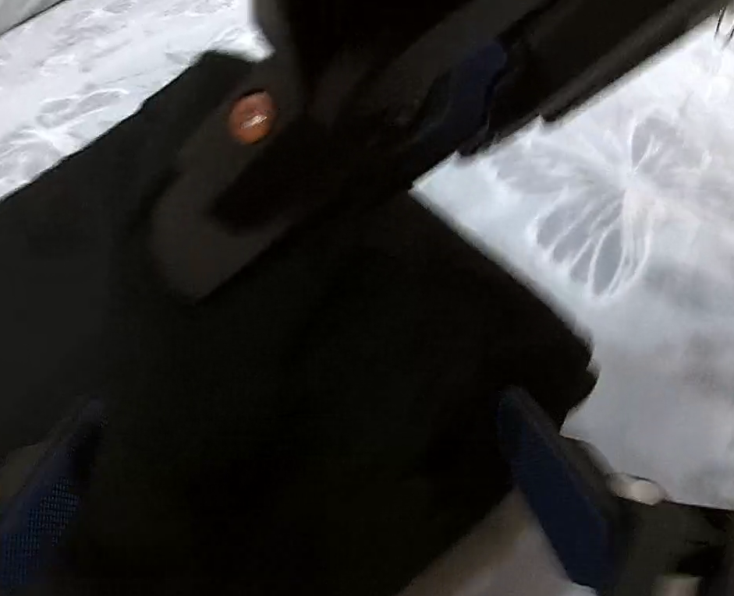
Find the butterfly-print bed sheet. Give the pixel, then the depth in centimeters. If something is missing from the image, reply absent.

[676, 248], 17 centimeters

So is pixel [54, 477] further from the camera than 18 centimeters, would you say? Answer yes or no.

No.

